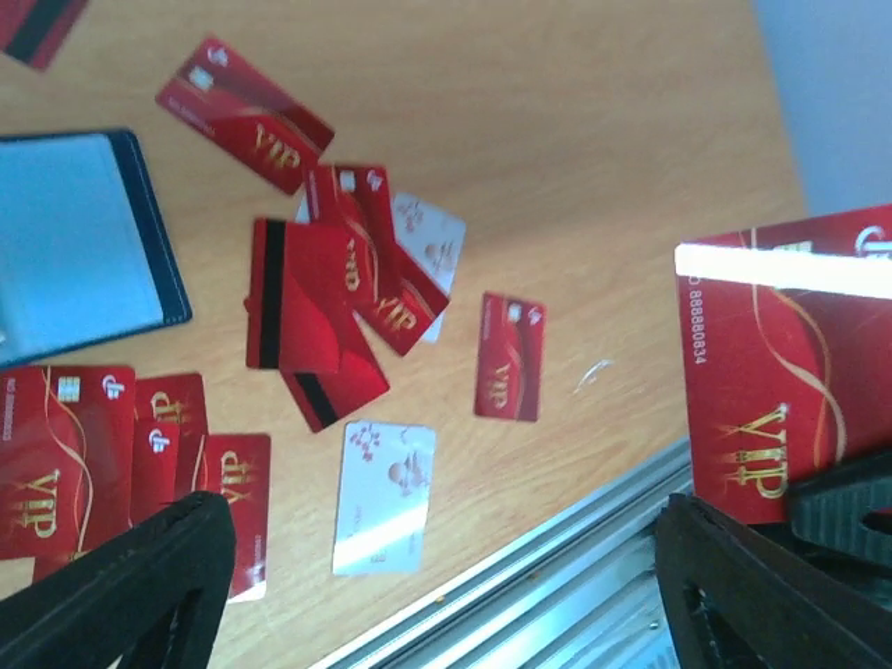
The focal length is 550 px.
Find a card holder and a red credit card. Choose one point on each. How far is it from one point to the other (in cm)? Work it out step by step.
Card holder: at (88, 265), depth ≈ 25.8 cm
Red credit card: at (218, 94), depth ≈ 30.3 cm
Difference across the image ≈ 11.0 cm
Depth difference = 30.3 - 25.8 = 4.5 cm
Distance = √(difference across the image² + depth difference²) = √(11.0² + 4.5²) = 11.9 cm
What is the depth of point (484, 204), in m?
0.38
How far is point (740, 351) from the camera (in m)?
0.14
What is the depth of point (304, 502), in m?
0.30
